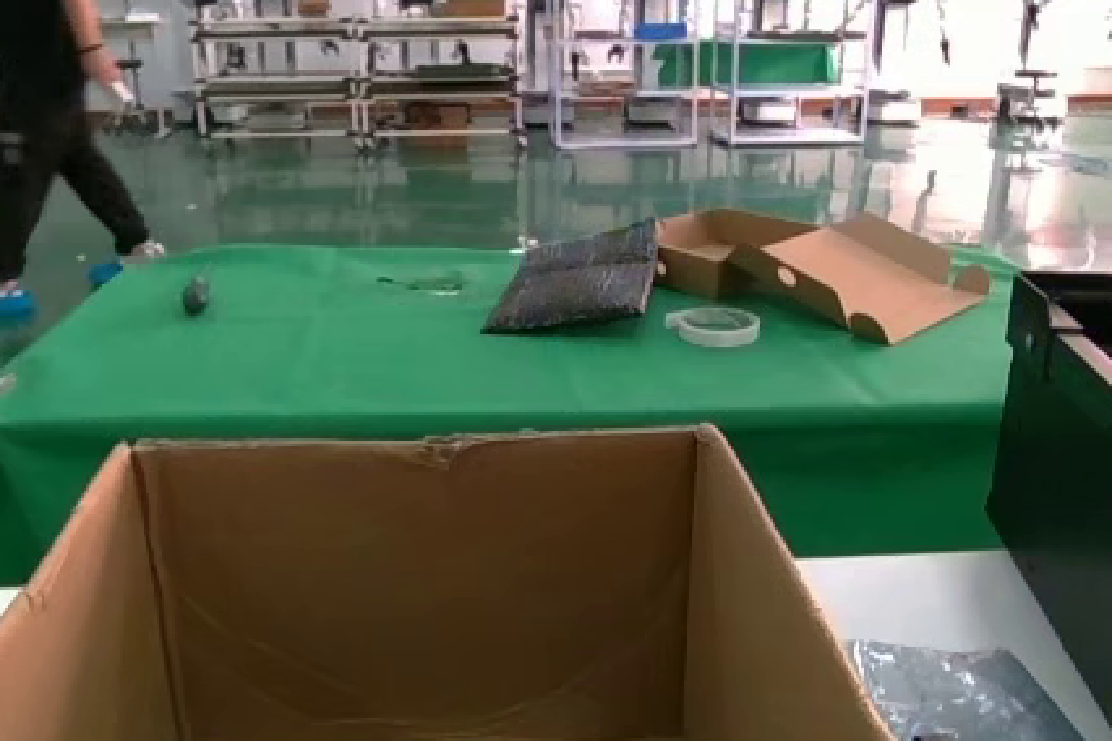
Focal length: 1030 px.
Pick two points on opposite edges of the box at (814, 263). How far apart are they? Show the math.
True span: about 41.6 cm
Opposite edges: (661, 224), (974, 304)
Span in pixels = sqrt((974 - 661)^2 + (304 - 224)^2) = 323 px
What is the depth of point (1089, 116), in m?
7.99
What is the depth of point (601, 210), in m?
5.37
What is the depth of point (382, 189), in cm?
592.2
